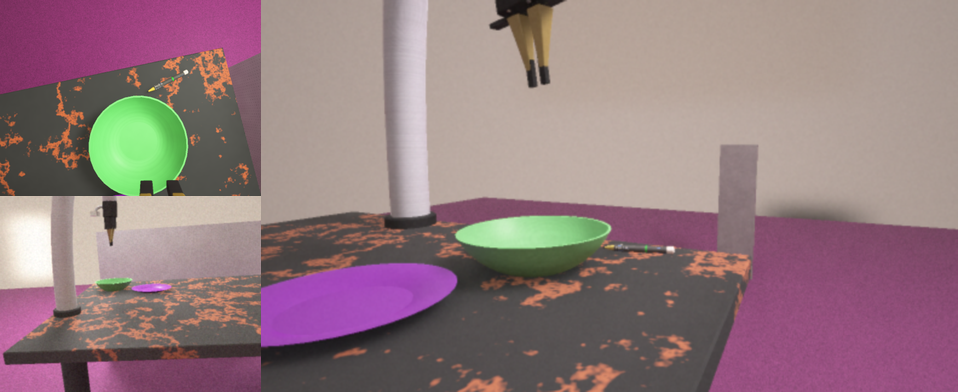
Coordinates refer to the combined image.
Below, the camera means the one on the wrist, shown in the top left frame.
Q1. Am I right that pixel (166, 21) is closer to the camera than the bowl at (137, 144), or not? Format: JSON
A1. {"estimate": false}

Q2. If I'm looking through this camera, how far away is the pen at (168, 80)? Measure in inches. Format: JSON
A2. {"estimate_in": 13.7}

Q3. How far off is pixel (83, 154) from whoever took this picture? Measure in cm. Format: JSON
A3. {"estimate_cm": 34.7}

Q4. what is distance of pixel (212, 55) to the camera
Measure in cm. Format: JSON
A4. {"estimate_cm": 36.0}

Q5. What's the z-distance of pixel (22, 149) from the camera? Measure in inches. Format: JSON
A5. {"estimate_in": 13.8}

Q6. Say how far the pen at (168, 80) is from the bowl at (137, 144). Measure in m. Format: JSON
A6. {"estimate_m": 0.151}

